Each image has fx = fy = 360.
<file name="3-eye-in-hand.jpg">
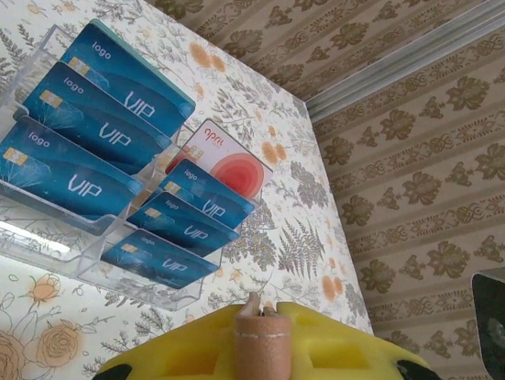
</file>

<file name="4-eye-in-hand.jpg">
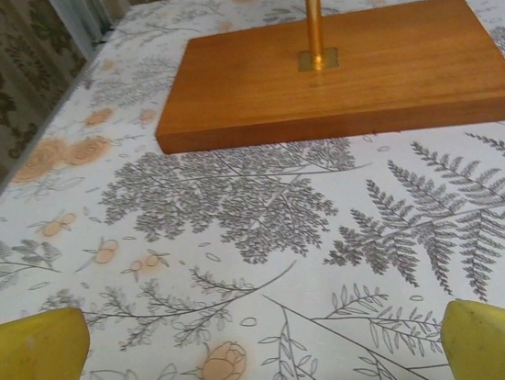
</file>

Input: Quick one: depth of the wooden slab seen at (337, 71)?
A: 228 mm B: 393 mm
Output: A
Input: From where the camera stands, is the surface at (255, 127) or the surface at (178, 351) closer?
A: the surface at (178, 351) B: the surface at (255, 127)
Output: A
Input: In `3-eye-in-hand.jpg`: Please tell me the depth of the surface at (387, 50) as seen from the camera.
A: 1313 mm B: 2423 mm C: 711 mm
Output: C
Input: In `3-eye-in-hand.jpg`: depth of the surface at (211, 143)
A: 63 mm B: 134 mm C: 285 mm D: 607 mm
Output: C
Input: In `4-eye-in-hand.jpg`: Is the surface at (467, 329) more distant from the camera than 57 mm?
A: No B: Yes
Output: B
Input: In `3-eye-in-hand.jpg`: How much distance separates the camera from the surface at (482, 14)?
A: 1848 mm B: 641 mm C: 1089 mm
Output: B
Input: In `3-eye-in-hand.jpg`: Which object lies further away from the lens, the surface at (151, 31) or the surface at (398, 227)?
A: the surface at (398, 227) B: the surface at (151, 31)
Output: A
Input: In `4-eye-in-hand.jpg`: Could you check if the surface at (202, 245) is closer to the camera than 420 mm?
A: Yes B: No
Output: A
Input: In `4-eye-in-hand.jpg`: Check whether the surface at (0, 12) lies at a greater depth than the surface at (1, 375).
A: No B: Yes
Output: B
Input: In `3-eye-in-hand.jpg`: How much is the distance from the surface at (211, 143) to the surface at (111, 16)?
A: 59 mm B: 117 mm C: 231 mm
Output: C
